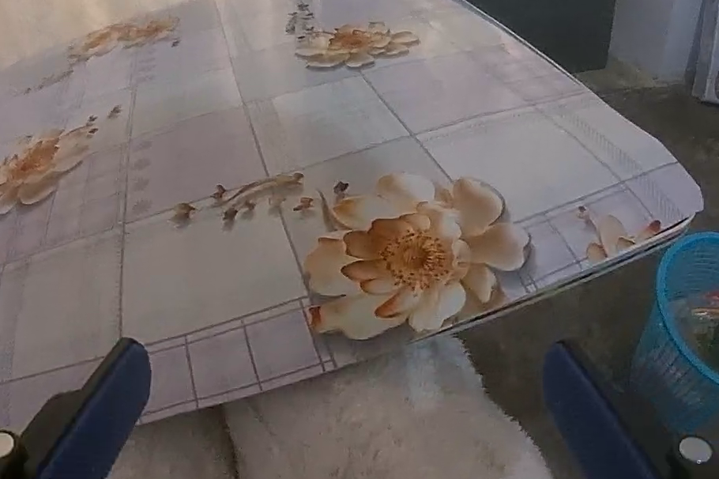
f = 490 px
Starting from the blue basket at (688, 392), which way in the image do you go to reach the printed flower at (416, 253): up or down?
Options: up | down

up

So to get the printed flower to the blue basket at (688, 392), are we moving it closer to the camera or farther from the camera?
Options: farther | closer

farther

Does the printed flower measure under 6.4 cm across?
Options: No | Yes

No

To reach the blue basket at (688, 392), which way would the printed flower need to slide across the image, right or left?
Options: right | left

right

